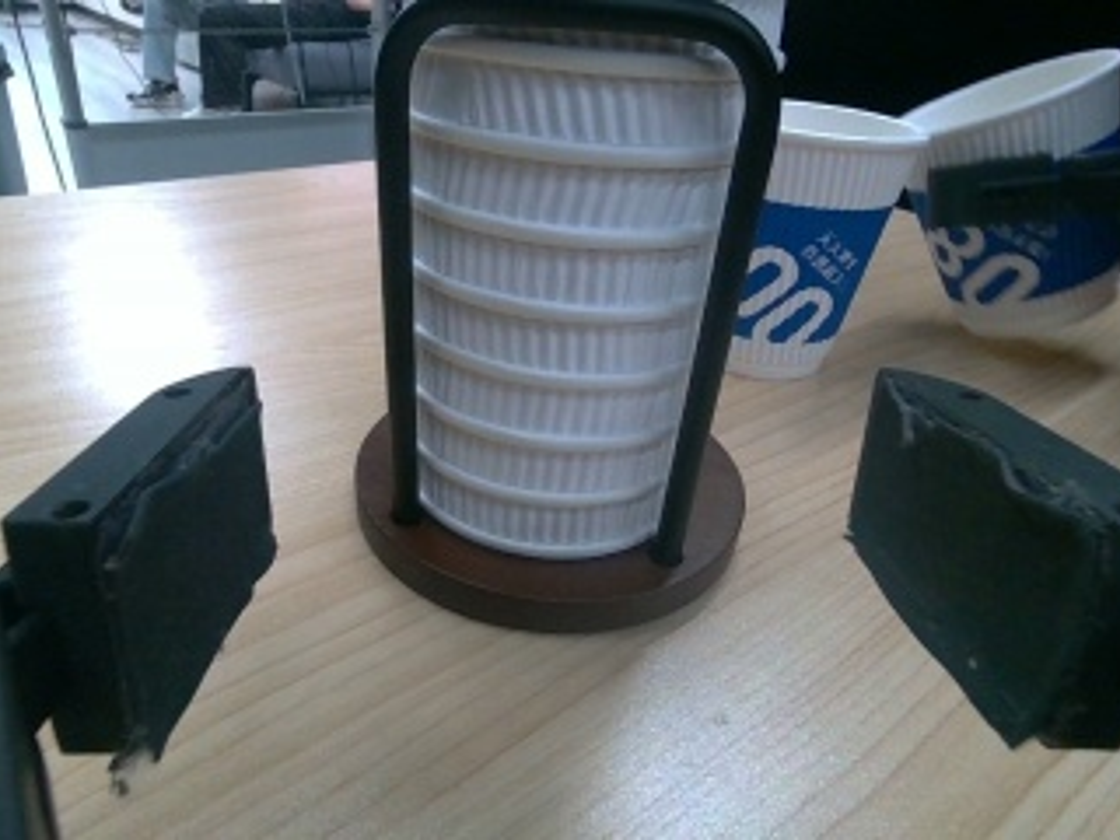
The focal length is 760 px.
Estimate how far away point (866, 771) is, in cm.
14.8
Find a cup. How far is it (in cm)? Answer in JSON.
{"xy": [845, 155], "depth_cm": 23.8}
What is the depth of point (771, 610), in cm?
18.4
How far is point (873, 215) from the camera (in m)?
0.255
